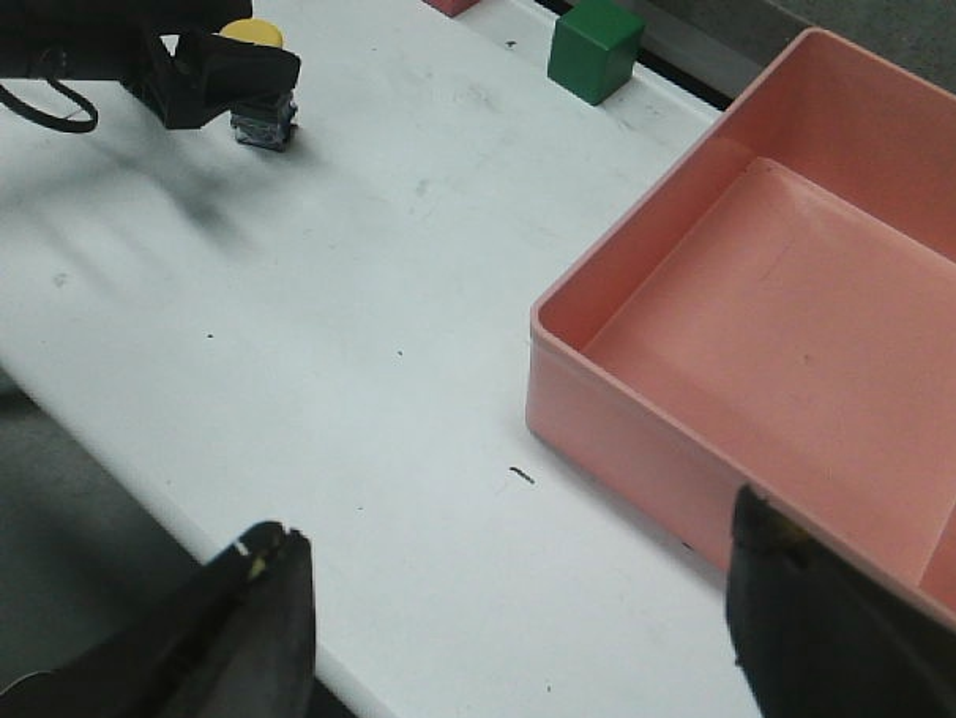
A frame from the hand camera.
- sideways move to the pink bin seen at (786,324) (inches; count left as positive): -6.9
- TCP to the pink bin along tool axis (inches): 14.8
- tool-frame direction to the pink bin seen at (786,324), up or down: down
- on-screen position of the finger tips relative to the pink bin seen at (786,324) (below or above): below
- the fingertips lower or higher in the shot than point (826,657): higher
